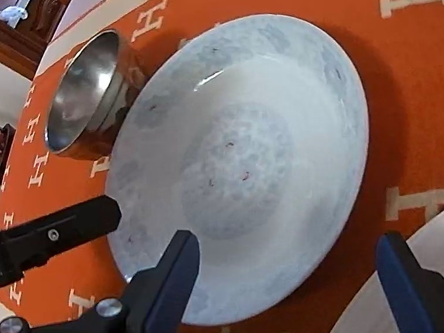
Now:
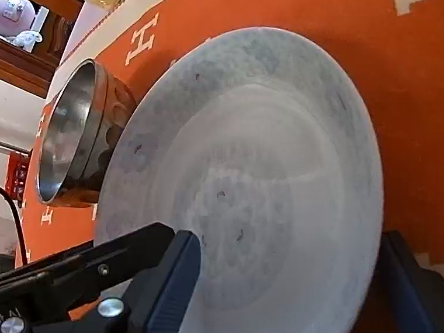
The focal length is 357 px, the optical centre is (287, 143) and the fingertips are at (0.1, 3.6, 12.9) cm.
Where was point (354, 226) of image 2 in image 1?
[342, 166]
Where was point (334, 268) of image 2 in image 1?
[324, 198]
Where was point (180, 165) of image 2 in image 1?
[192, 122]
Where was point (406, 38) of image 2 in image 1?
[387, 34]
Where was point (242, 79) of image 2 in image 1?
[253, 55]
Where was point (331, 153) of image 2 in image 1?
[326, 112]
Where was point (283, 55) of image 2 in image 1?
[292, 38]
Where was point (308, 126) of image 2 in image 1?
[308, 92]
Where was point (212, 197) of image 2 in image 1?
[221, 147]
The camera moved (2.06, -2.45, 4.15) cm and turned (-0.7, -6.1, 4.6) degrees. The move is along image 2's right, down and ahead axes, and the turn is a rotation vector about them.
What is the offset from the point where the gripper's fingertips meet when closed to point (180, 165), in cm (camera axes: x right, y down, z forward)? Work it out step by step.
Same point in image 1: (192, 122)
Lens distortion: small
Without the rotation = (192, 122) rotated by (0.7, 6.1, -4.6) degrees = (230, 124)
Disparity in x = 230 - 180 = 50 px
Pixels from centre = 230 - 287 = -57 px
Depth = (focal length * move right - pixels from centre * move ahead) / disparity = (357 * 2.06 - (-57) * 4.15) / 50 = (735.42 - (-236.55)) / 50 = 971.97 / 50 = 19.4 cm
Right of the camera ~ -6.0 cm
Down from the camera ~ 1.2 cm
From the fingertips = (right, down, depth) - fingertips = (-6.0, 1.2, 19.4) - (0.1, 3.6, 12.9) = (-6.1, -2.4, 6.5) cm
Between the fingers? no
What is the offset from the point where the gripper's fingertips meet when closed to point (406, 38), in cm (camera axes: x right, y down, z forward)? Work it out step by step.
Same point in image 1: (387, 34)
Lens distortion: too large to triangulate
Estimated depth ~ 14.4 cm
Right of the camera ~ 5.1 cm
Down from the camera ~ -4.5 cm
From the fingertips = (right, down, depth) - fingertips = (5.1, -4.5, 14.4) - (0.1, 3.6, 12.9) = (5.0, -8.1, 1.5) cm
Between the fingers? no
